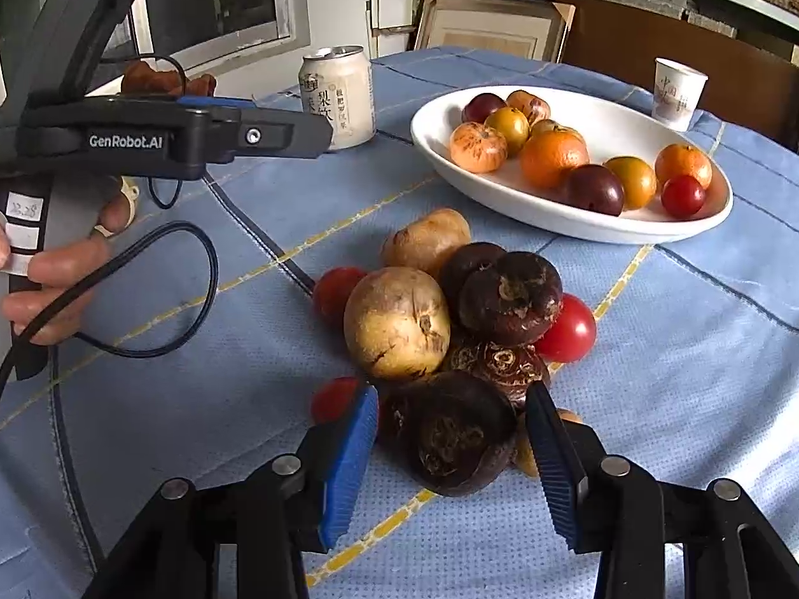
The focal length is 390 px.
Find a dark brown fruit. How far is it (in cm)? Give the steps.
Position in the image: (508, 302)
Edge pixels: (480, 338), (543, 258)
Apparent size = √((543 − 480)² + (338 − 258)²) = 102 px
Actual size ≈ 4.0 cm
Distance from the camera = focal length × actual size ÷ apparent size = 390 × 4.0 ÷ 102 = 15.3 cm
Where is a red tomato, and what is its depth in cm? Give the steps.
Position in the image: (569, 339)
Edge pixels: (554, 360), (586, 306)
Apparent size = √((586 − 554)² + (360 − 306)²) = 63 px
Actual size ≈ 2.7 cm
Distance from the camera = focal length × actual size ÷ apparent size = 390 × 2.7 ÷ 63 = 16.7 cm
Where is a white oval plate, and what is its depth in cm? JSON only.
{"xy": [614, 130], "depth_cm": 34.6}
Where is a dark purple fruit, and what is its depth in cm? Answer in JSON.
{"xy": [593, 187], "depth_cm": 21.2}
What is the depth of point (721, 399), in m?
0.155
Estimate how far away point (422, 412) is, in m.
0.123
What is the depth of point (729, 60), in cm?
82.4
